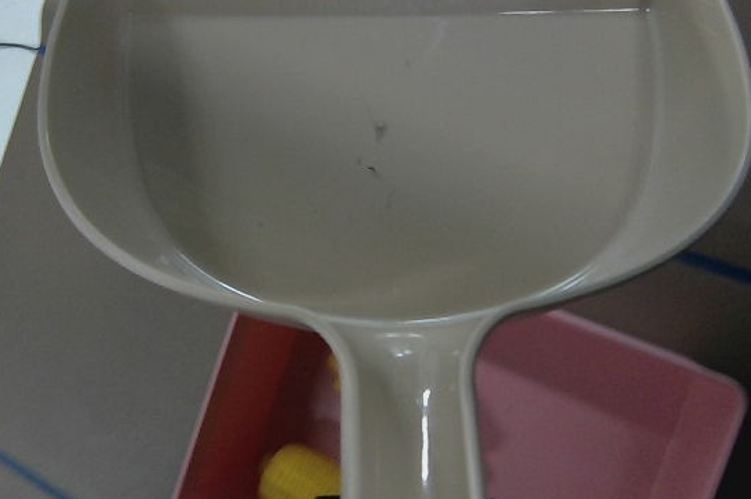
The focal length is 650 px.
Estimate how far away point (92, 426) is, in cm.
58.6
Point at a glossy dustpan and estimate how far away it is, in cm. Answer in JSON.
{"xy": [392, 161], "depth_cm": 24.0}
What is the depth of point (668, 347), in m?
0.459
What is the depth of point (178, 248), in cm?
22.4
